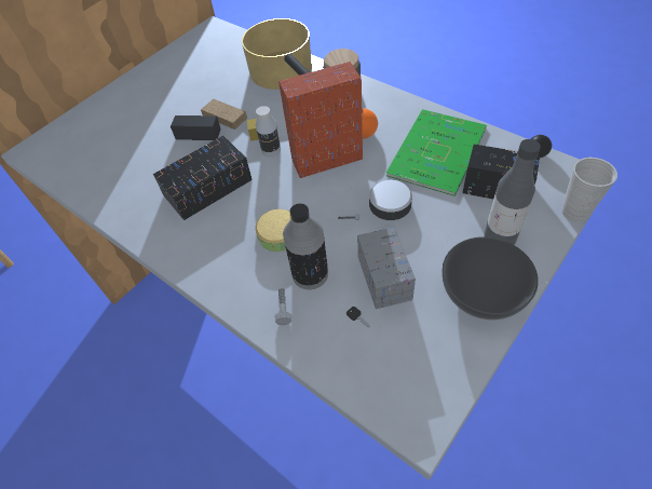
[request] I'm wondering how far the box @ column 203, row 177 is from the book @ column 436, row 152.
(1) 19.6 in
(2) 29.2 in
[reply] 1
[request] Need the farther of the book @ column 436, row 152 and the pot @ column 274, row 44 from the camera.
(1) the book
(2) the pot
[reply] 2
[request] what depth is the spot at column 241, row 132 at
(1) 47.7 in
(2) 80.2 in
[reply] 1
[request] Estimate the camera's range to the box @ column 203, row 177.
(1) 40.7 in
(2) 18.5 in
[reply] 1
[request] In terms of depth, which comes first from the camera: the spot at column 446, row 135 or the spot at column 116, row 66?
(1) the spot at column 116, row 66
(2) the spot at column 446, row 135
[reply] 2
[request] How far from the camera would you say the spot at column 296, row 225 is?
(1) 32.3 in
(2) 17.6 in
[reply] 1
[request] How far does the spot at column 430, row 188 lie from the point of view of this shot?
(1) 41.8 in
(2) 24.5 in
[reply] 1
